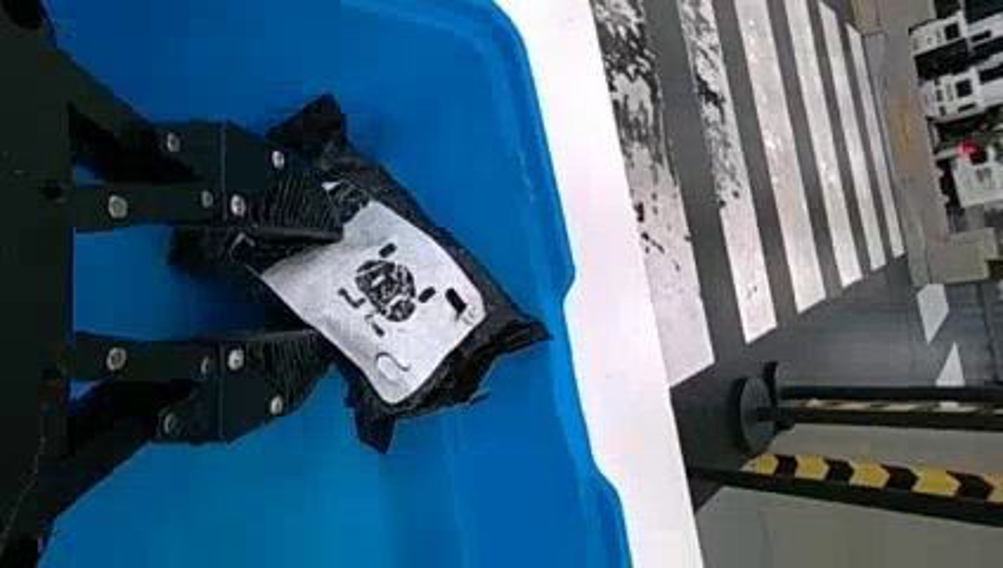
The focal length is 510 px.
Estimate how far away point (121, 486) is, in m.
0.160
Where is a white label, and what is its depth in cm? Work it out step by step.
Position in the image: (377, 287)
Edges: (331, 244), (446, 356)
Span in pixels = √((446 − 331)² + (356 − 244)²) = 161 px
Real span ≈ 5.8 cm
Depth = focal length × real span / span in pixels = 510 × 5.8 / 161 = 18.4 cm
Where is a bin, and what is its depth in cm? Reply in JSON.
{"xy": [486, 493], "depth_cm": 22.7}
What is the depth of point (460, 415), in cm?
23.0
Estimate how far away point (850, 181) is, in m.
3.970
